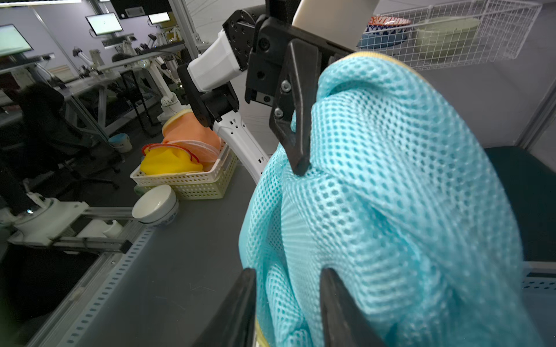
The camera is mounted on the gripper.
(1) Range to the point at (407, 71)? Report lengths in meters. Leave out the unit.
Solution: 0.083
(2) Please tell me the depth of the point at (194, 191) as seen from the camera. Report lengths in meters. Leave out the unit.
Solution: 0.632
(3) Work out how far the point at (129, 272) is from the camera's viewpoint. Report lengths in meters. Leave out the unit.
Solution: 0.531
